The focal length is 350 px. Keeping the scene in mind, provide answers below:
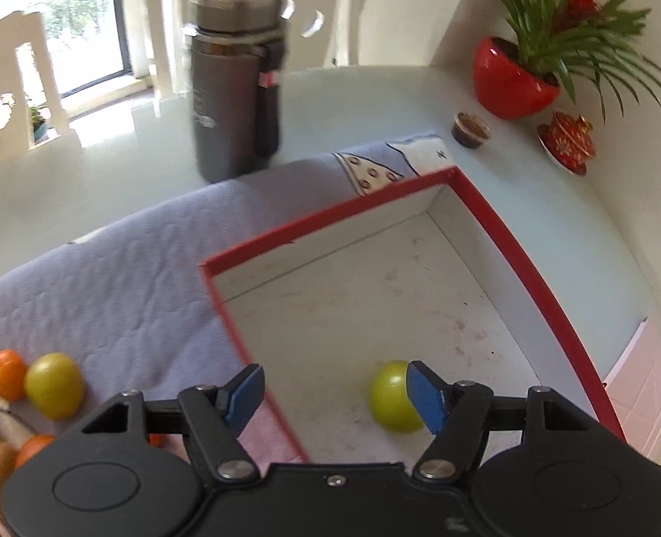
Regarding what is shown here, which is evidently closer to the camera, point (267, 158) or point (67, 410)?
point (67, 410)

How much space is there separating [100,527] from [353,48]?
0.690m

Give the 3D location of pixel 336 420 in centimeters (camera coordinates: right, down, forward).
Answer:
(0.4, 10.5, 22.3)

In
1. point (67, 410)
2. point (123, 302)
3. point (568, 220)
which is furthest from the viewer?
point (568, 220)

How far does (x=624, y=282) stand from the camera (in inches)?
15.99

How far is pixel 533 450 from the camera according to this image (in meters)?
0.057

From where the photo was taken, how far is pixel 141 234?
0.800 feet

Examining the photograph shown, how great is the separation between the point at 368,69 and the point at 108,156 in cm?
39.4

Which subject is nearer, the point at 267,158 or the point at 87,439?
the point at 87,439

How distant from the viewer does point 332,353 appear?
245 mm

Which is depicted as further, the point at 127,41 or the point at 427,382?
the point at 127,41

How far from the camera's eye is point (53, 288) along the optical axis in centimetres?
21.1

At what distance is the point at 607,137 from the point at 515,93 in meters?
0.200

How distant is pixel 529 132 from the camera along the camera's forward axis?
1.683ft

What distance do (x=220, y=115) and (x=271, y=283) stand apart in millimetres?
139

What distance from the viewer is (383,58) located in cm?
62.2

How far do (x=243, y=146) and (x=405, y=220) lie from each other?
6.31 inches

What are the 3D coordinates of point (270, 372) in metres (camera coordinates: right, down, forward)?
(-0.042, 0.072, 0.230)

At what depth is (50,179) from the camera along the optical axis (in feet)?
0.939

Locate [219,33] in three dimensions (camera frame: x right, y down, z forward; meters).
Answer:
(-0.074, -0.159, 0.184)

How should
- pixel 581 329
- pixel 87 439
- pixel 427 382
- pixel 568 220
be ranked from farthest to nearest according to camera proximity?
pixel 568 220
pixel 581 329
pixel 427 382
pixel 87 439

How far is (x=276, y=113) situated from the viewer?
0.259m

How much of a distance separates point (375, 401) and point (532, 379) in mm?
167
